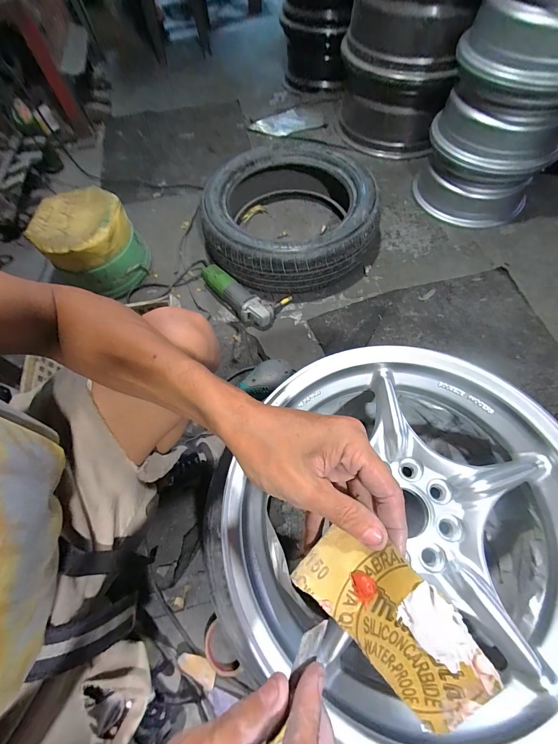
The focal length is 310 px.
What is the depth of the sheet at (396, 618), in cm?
19.3
